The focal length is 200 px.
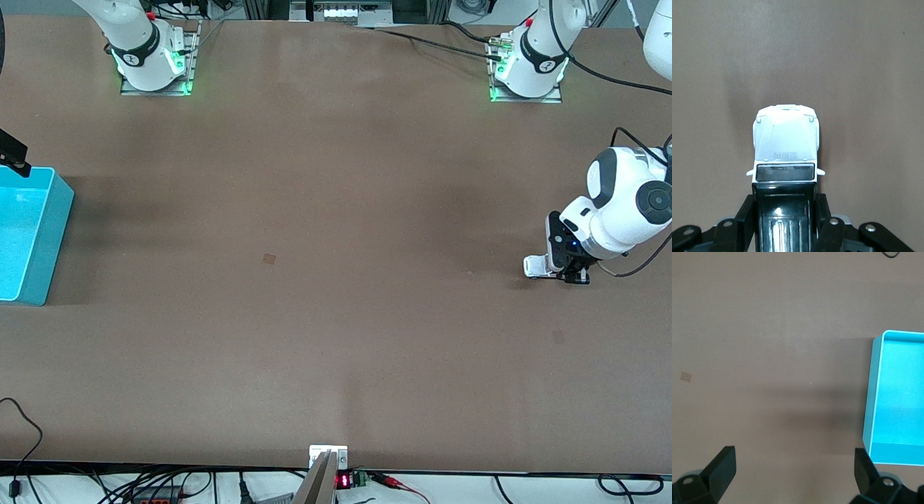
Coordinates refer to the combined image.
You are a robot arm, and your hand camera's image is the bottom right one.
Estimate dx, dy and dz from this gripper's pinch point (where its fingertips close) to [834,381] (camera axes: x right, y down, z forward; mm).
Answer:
(104, -51, 395)

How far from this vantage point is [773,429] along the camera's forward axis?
590 millimetres

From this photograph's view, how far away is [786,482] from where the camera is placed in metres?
0.608

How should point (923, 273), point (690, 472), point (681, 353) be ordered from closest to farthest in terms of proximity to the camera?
point (923, 273), point (681, 353), point (690, 472)

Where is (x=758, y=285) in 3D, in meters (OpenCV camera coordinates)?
(-0.104, -0.245, 0.542)

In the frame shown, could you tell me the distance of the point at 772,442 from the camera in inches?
23.43

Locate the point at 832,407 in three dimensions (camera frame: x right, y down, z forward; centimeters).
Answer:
(9.7, 8.4, 56.9)

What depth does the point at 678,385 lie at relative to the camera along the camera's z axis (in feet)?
1.948

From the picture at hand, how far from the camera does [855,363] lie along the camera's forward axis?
0.549m

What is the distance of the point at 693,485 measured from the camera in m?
0.106

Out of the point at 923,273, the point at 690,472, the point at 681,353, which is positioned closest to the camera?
the point at 923,273

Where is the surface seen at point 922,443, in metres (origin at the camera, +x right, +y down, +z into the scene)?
(0.357, 0.188, 0.556)

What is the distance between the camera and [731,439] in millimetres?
603

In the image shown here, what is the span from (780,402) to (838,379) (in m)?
0.174

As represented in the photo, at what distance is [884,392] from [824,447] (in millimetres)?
231

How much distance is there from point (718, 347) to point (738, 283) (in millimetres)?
180

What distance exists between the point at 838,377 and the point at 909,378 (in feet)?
0.641

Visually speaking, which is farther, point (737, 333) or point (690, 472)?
point (690, 472)

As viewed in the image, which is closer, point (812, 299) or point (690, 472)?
point (812, 299)

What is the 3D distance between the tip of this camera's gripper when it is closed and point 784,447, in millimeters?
455

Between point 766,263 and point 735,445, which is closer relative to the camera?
point 766,263

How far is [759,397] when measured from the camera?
22.85 inches

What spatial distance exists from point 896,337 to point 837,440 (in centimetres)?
32.5

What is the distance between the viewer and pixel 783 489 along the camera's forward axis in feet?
2.007

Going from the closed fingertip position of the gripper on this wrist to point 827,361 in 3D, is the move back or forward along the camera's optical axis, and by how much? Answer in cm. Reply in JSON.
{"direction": "forward", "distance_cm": 39.0}

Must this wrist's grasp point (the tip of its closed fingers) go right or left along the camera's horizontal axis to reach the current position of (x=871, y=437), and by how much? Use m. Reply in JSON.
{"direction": "right", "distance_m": 0.175}

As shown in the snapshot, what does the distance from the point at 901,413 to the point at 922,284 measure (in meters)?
0.349
